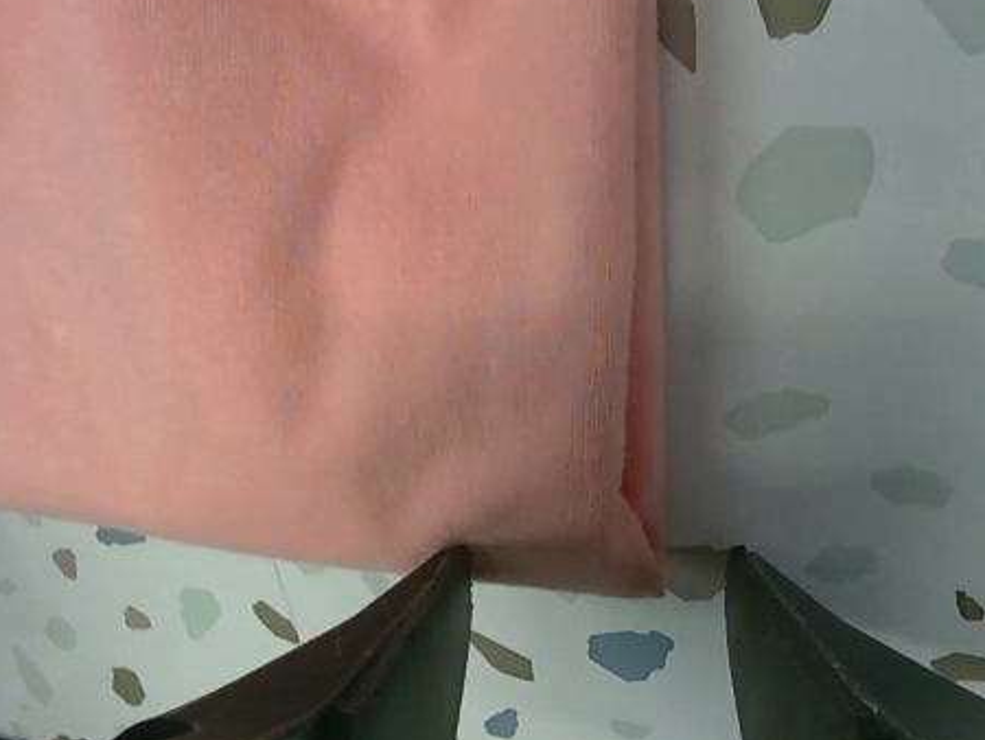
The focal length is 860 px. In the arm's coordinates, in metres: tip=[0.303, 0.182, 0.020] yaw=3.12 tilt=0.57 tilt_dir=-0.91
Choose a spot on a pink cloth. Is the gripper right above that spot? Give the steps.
Pink cloth: at (272, 235)
Where the gripper would land: (596, 572)
Offset right in the image ≈ -0.044 m
Offset up in the image ≈ 0.058 m
Image right, in the arm's axes = (cos(yaw), sin(yaw)) = (cos(3.12), sin(3.12)) = (-1.000, 0.022)
Image up, in the arm's axes = (-sin(yaw), cos(yaw)) = (-0.022, -1.000)
Move = offset right × image right + offset up × image up = -0.044 × (-1.000, 0.022) + 0.058 × (-0.022, -1.000) = (0.043, -0.059) m
Target = tip + move = (0.303, 0.182) + (0.043, -0.059) = (0.346, 0.123) m
Distance to move = √(0.043² + (-0.059)²) = 0.073 m
Lined up (within 0.02 m)? 0.073 ≥ 0.02, so no
